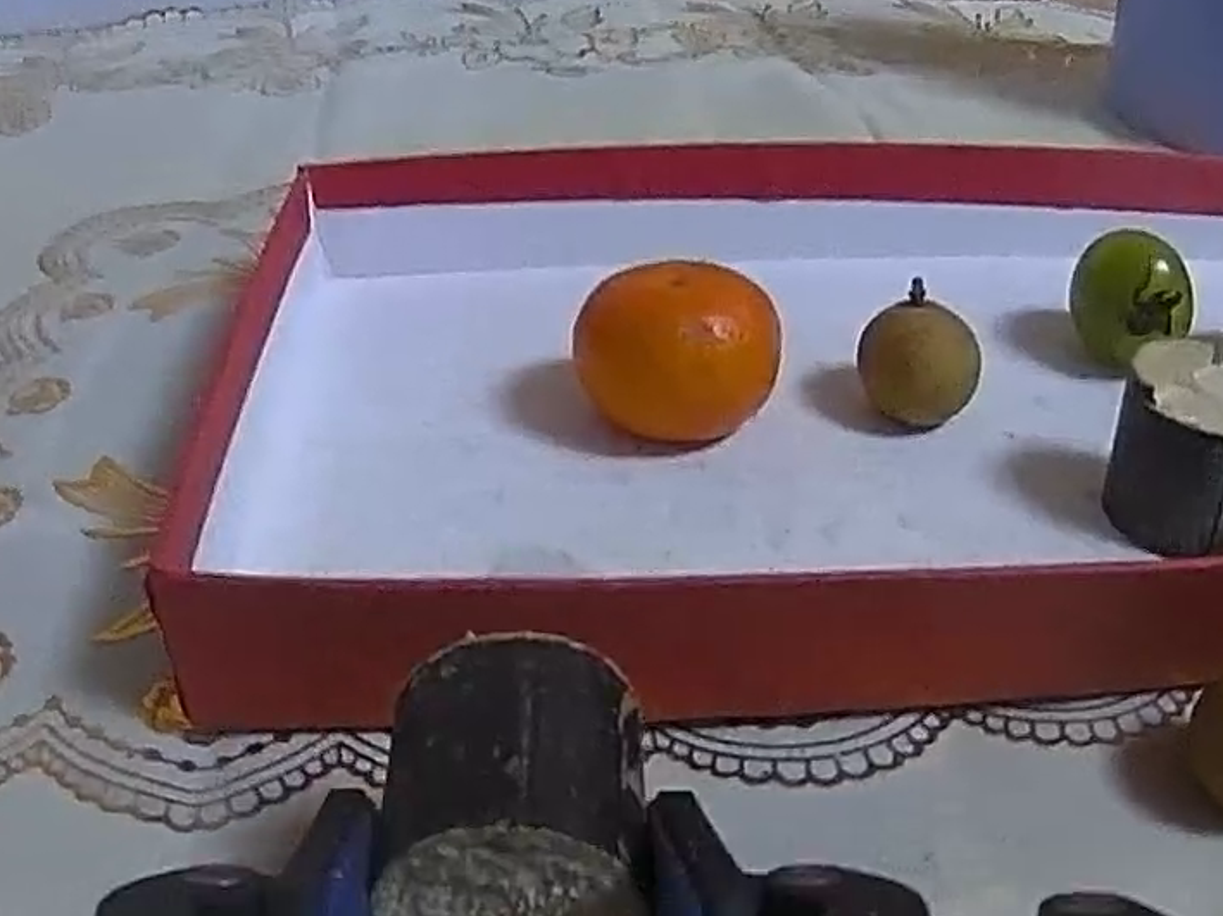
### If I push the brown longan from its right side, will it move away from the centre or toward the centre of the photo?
toward the centre

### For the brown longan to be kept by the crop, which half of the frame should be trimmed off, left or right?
left

